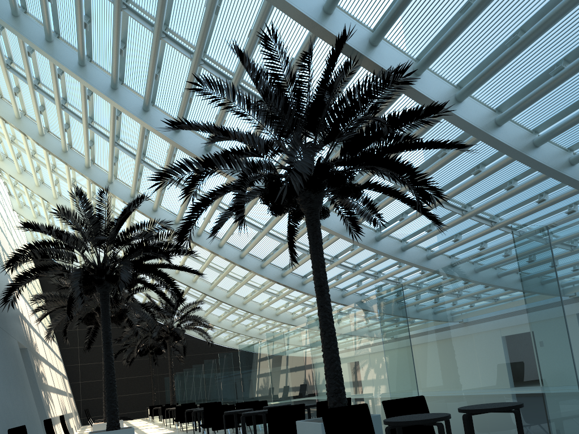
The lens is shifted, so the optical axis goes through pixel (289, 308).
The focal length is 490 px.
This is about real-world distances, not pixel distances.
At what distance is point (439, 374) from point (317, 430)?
6.48 feet

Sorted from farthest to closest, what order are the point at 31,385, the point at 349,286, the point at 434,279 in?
the point at 349,286
the point at 31,385
the point at 434,279

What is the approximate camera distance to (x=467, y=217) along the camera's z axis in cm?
1284

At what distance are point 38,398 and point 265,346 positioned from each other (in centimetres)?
701

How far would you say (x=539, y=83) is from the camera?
8786 mm

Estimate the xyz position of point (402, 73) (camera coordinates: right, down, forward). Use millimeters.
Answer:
(1540, -3209, 6730)

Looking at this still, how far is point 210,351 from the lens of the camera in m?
37.9

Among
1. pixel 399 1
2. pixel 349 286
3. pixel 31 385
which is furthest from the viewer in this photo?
pixel 349 286

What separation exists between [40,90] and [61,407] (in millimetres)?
12821

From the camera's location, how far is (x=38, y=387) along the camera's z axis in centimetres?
1488

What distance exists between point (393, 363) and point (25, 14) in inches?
511

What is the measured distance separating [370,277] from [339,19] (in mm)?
11073

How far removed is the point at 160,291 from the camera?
45.3 feet

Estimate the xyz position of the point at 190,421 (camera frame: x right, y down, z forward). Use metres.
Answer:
(-3.56, 4.04, 17.67)

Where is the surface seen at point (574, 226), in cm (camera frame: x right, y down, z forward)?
(295, -85, 511)

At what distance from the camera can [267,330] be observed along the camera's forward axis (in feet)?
102

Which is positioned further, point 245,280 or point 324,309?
point 245,280

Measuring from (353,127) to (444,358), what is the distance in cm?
364

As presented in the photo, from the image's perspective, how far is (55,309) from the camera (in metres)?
17.5

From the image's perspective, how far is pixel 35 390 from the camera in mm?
14837

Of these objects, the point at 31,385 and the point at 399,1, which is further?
the point at 31,385

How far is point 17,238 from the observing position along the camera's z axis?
2508cm

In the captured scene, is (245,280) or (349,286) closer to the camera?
(349,286)
